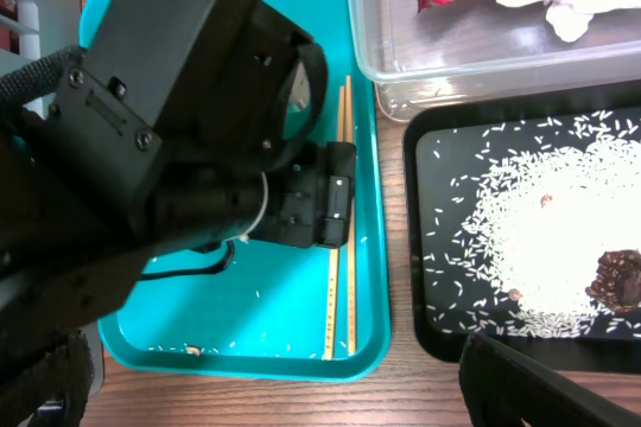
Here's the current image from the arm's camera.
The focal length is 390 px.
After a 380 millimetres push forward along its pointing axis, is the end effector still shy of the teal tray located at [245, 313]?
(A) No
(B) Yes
(A) No
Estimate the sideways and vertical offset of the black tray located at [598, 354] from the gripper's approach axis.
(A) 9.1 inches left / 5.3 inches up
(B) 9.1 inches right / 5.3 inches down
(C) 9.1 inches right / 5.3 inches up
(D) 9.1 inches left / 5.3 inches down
(B) 9.1 inches right / 5.3 inches down
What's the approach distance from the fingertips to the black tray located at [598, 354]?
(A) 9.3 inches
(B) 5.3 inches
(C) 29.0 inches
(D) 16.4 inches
(B) 5.3 inches
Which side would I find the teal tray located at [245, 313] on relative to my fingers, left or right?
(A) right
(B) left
(B) left
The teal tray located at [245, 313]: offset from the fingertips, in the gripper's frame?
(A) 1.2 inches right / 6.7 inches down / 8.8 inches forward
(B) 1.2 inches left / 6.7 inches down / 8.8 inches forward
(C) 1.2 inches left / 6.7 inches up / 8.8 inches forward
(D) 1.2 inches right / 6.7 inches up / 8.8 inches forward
(B) 1.2 inches left / 6.7 inches down / 8.8 inches forward
